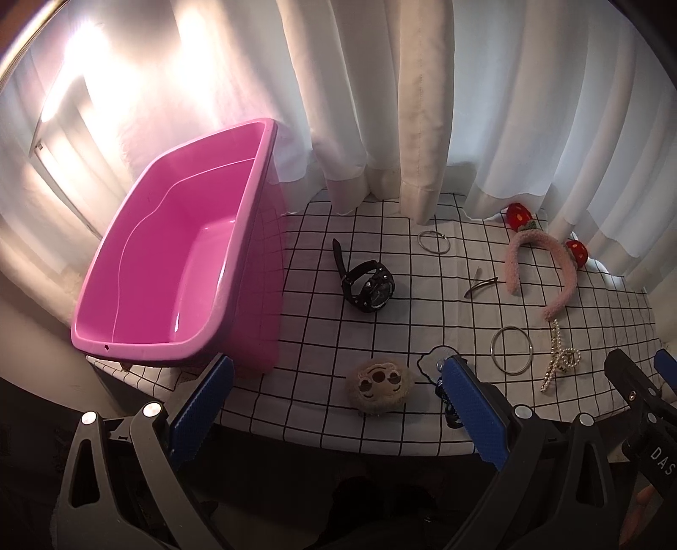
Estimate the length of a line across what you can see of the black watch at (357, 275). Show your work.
Real size ≈ 5.8 cm
Opposite edges: (345, 300), (365, 261)
Apparent size = √((365 - 345)² + (300 - 261)²) = 44 px
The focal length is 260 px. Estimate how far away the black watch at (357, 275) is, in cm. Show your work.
Depth = focal length · real size / apparent size = 260 · 5.8 / 44 = 34.3 cm
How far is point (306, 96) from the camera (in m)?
0.281
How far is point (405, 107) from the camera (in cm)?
27.4
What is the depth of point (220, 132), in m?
0.330
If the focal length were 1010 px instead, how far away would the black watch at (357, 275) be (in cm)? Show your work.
Depth = focal length · real size / apparent size = 1010 · 5.8 / 44 = 133.1 cm
